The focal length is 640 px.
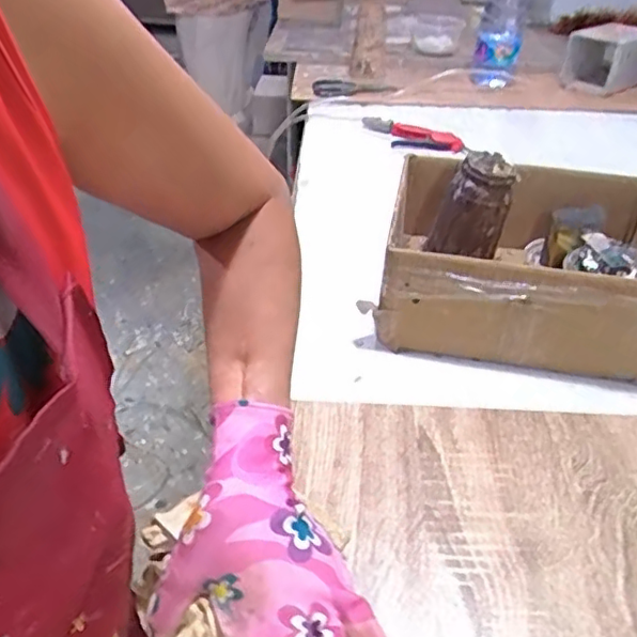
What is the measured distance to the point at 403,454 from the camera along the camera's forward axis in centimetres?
47.9

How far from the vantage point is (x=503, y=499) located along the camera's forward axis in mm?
447

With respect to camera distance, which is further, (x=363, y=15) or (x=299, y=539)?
(x=363, y=15)

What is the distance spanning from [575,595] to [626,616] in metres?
0.029

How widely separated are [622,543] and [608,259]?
352mm

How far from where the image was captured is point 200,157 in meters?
0.354

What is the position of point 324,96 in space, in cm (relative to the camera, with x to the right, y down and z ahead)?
(1.3, -48.8, 141.2)

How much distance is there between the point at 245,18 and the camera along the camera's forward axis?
8.149 feet

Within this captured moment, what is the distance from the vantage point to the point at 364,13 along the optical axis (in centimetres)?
157.5

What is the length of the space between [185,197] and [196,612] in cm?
22.8

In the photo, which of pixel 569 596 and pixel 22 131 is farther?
pixel 569 596

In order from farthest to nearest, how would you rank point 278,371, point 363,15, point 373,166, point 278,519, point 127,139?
1. point 363,15
2. point 373,166
3. point 278,371
4. point 278,519
5. point 127,139

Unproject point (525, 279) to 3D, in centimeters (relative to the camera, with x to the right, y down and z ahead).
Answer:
(20.8, -3.9, 64.7)

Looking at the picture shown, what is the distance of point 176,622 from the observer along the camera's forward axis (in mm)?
343

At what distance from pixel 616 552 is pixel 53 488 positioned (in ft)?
1.166

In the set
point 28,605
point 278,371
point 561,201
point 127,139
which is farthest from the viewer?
point 561,201

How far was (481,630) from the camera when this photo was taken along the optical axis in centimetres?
37.2

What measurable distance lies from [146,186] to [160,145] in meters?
0.025

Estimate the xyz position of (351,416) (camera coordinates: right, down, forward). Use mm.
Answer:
(26, 77, 507)

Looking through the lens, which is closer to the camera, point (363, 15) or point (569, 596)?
point (569, 596)

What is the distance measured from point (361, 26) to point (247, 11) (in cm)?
111.2

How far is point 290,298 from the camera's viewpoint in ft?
1.393

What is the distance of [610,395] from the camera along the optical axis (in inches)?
26.53
